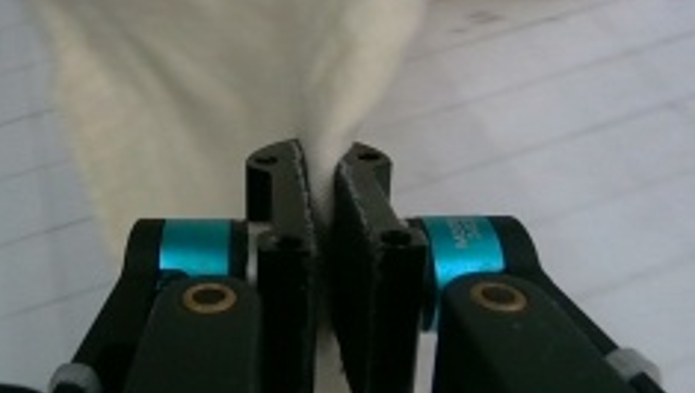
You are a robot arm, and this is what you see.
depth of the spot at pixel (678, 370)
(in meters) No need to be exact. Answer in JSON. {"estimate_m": 0.15}
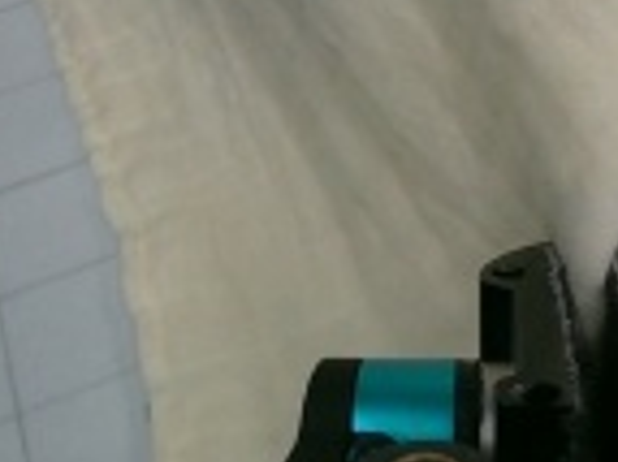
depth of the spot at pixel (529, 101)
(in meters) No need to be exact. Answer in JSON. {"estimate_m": 0.11}
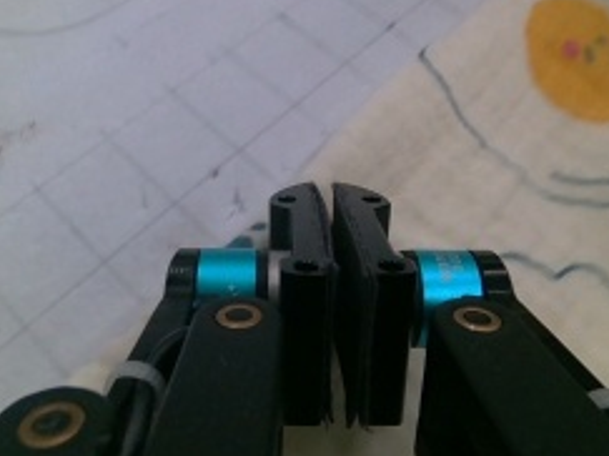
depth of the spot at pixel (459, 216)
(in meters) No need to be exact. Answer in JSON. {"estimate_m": 0.11}
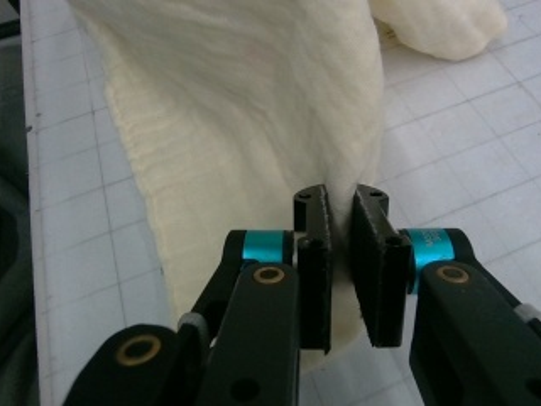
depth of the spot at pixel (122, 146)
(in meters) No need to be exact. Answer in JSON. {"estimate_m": 0.15}
